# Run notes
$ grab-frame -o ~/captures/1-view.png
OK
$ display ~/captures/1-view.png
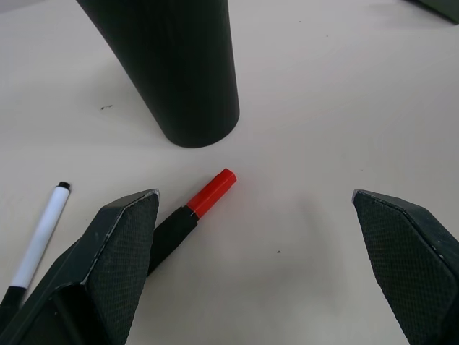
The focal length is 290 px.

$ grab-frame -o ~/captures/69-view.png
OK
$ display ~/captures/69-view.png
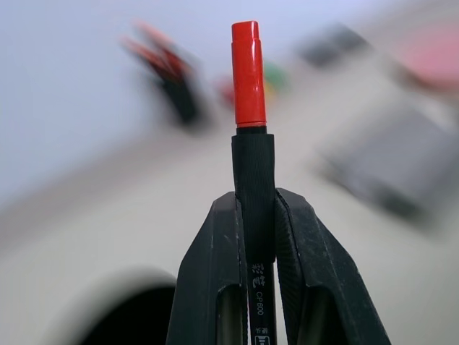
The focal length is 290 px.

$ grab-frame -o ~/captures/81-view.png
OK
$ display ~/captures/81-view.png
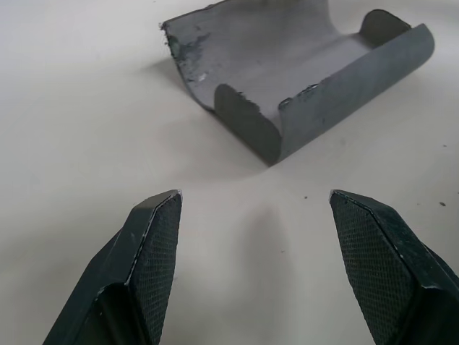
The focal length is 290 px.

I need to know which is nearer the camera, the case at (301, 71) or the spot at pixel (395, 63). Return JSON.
{"value": "spot at pixel (395, 63)"}

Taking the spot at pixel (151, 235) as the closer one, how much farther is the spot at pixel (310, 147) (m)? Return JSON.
{"value_m": 0.092}

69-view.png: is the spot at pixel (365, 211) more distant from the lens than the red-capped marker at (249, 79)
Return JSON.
{"value": true}

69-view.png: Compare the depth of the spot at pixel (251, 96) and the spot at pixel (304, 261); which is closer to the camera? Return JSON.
{"value": "spot at pixel (304, 261)"}

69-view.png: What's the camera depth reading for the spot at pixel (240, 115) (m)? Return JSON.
{"value_m": 0.094}

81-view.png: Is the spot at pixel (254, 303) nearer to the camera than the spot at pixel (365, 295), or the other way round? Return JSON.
{"value": "spot at pixel (365, 295)"}

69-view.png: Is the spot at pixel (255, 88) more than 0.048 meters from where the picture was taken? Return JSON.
{"value": true}

